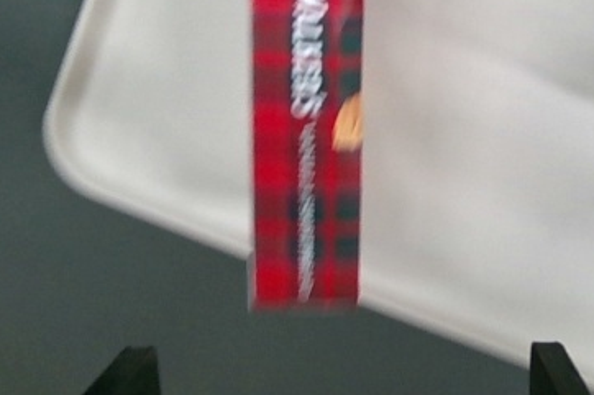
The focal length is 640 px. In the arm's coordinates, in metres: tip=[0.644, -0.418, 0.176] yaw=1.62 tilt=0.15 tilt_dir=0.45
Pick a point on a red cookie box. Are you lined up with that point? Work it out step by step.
Red cookie box: at (312, 40)
Going straight down, the gripper lands at: (340, 223)
Gap right in the picture ≈ -0.007 m
Gap up in the picture ≈ 0.068 m
Picture right, in the arm's axes = (cos(yaw), sin(yaw)) = (cos(1.62), sin(1.62)) = (-0.049, 0.999)
Picture up, in the arm's axes = (-sin(yaw), cos(yaw)) = (-0.999, -0.049)
Move = gap right × picture right + gap up × picture up = -0.007 × (-0.049, 0.999) + 0.068 × (-0.999, -0.049) = (-0.068, -0.010) m
New position = tip + move = (0.644, -0.418) + (-0.068, -0.010) = (0.576, -0.428) m
Distance to move = √((-0.068)² + (-0.010)²) = 0.069 m
Lined up (within 0.02 m)? 0.069 ≥ 0.02, so no
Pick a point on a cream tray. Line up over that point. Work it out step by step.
Cream tray: at (563, 154)
Going straight down, the gripper lands at: (340, 223)
Gap right in the picture ≈ 0.117 m
Gap up in the picture ≈ -0.009 m (measured in the arm's xy plane; from this camera angle, the point appears above the landing spot)
Picture right, in the arm's axes = (cos(yaw), sin(yaw)) = (cos(1.62), sin(1.62)) = (-0.049, 0.999)
Picture up, in the arm's axes = (-sin(yaw), cos(yaw)) = (-0.999, -0.049)
Move = gap right × picture right + gap up × picture up = 0.117 × (-0.049, 0.999) + (-0.009) × (-0.999, -0.049) = (0.003, 0.117) m
New position = tip + move = (0.644, -0.418) + (0.003, 0.117) = (0.647, -0.301) m
Distance to move = √(0.003² + 0.117²) = 0.117 m
Lined up before moving (within 0.02 m)? 0.117 ≥ 0.02, so no
